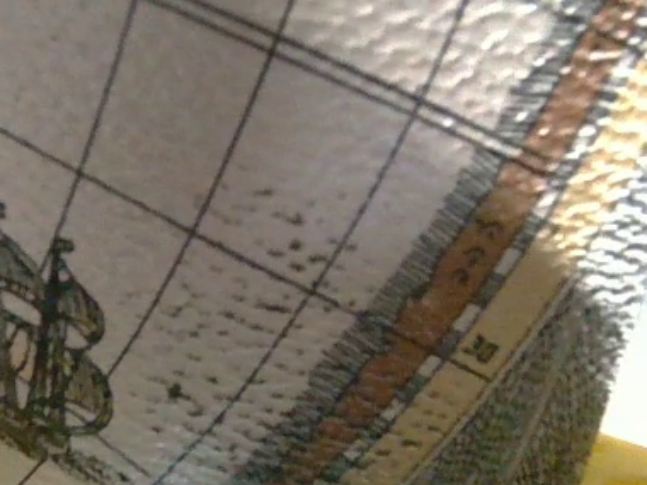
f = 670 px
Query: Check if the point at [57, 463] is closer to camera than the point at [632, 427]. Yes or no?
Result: yes
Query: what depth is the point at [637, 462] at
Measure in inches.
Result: 3.2 in
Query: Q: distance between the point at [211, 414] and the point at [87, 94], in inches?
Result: 1.1 in
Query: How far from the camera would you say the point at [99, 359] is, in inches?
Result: 2.2 in
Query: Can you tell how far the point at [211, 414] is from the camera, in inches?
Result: 2.3 in
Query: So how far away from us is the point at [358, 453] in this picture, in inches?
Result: 2.3 in
